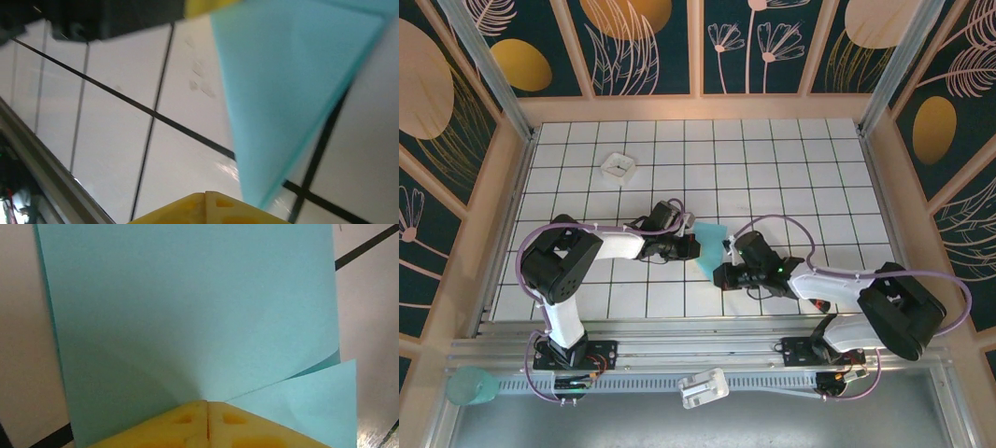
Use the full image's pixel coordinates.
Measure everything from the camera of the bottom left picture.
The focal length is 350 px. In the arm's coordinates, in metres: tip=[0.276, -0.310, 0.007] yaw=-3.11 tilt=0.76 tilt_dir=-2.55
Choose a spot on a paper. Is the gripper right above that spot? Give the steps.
Paper: pixel (181, 258)
Where the gripper would land: (199, 418)
Error right in the image ≈ -0.007 m
Error up in the image ≈ 0.043 m
Image right, in the arm's axes = (cos(yaw), sin(yaw)) = (cos(-3.11), sin(-3.11)) = (-1.000, -0.032)
Image up, in the arm's axes = (-sin(yaw), cos(yaw)) = (0.032, -1.000)
Move = error right * image right + error up * image up = -0.007 * (-1.000, -0.032) + 0.043 * (0.032, -1.000) = (0.008, -0.043) m
Target = tip + move = (0.276, -0.310) + (0.008, -0.043) = (0.284, -0.353) m
Distance to move = sqrt(0.008^2 + (-0.043)^2) = 0.044 m
Lined up (within 0.02 m)? 0.044 >= 0.02, so no
